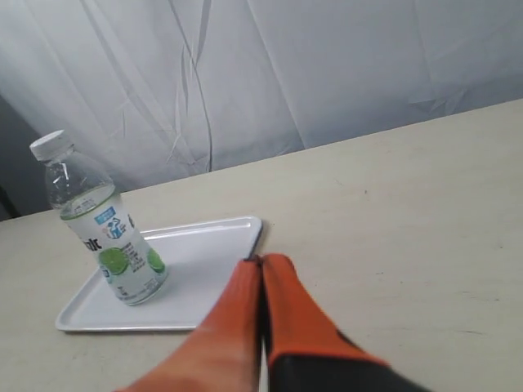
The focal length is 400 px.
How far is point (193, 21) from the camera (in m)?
0.699
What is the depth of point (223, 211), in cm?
64.5
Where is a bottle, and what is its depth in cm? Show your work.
Location: (102, 234)
Endpoints: (43, 136), (152, 295)
Apparent size = √((152 - 43)² + (295 - 136)²) = 193 px
True size ≈ 22.8 cm
Depth = focal length × true size / apparent size = 400 × 22.8 / 193 = 47.3 cm
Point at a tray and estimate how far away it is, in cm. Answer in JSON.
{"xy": [203, 266], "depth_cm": 53.4}
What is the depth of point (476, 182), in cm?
47.7
